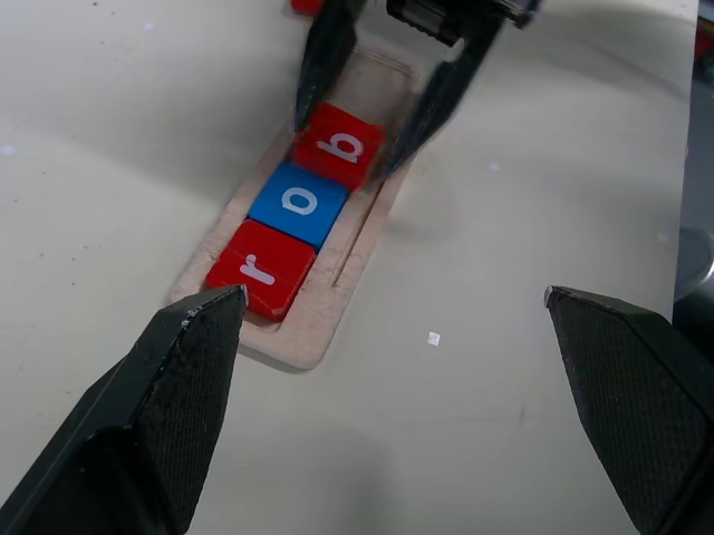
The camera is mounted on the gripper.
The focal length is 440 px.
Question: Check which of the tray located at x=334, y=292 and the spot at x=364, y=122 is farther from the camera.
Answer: The spot at x=364, y=122

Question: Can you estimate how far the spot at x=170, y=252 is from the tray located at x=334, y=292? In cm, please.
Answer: 6.1 cm

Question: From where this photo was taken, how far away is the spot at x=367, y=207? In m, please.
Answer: 0.184 m

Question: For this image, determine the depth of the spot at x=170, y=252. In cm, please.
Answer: 15.8 cm

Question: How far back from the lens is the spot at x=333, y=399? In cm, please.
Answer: 14.8 cm

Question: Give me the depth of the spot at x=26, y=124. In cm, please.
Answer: 17.3 cm

